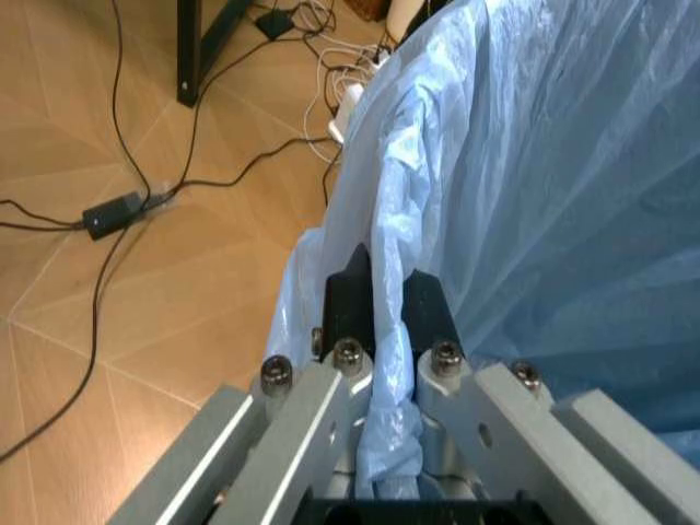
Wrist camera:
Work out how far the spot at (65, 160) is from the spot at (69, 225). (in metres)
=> About 0.166 m
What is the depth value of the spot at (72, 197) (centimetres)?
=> About 86.0 cm
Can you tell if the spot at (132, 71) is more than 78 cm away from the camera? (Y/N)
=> Y
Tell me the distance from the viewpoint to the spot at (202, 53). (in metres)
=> About 1.166 m
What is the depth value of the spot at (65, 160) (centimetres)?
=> About 89.6 cm
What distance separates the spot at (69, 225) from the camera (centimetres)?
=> About 82.4 cm
